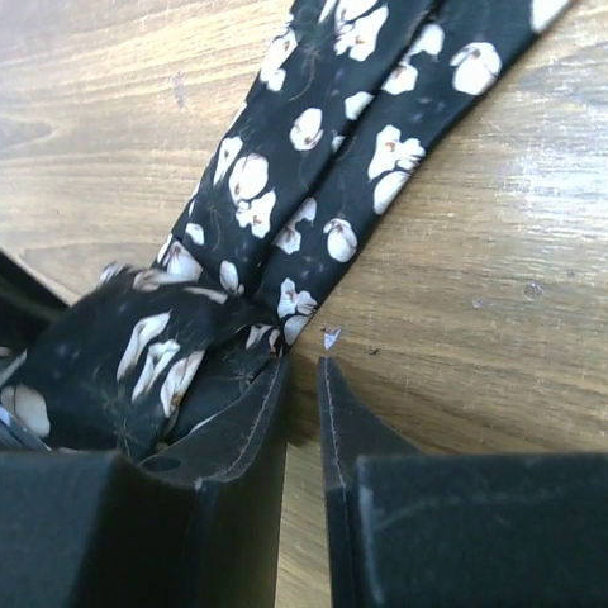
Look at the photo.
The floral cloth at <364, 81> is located 8 cm from the end effector's fingertips.
